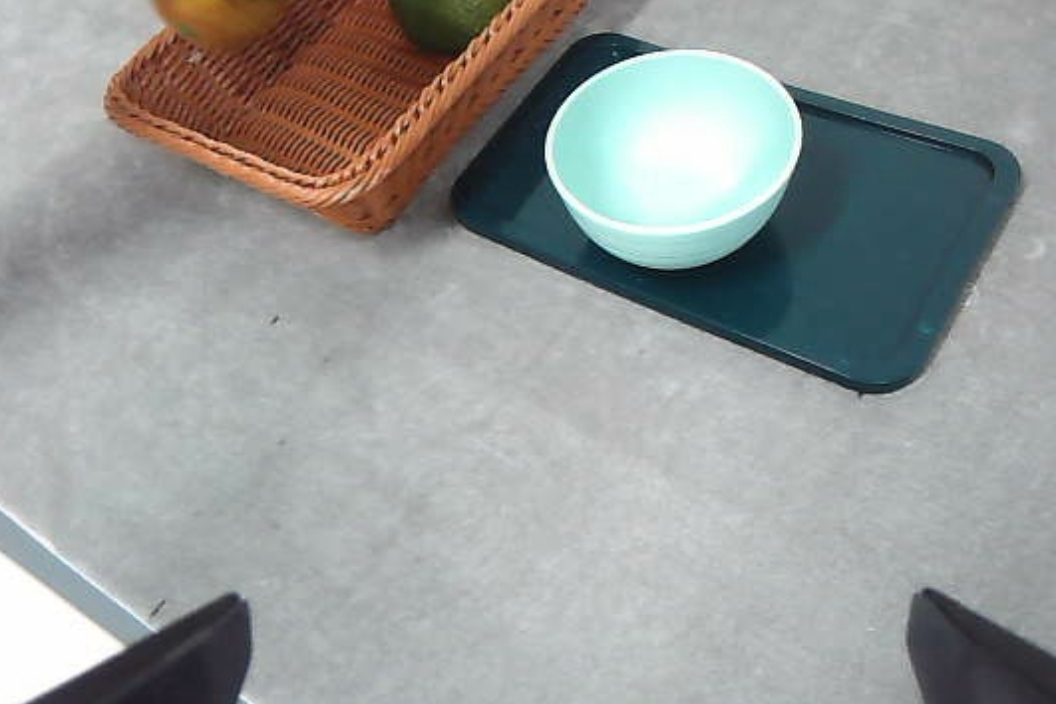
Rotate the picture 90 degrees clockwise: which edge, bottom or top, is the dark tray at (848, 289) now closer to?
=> bottom
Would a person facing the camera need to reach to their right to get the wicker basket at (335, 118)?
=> yes
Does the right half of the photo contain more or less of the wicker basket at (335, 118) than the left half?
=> less
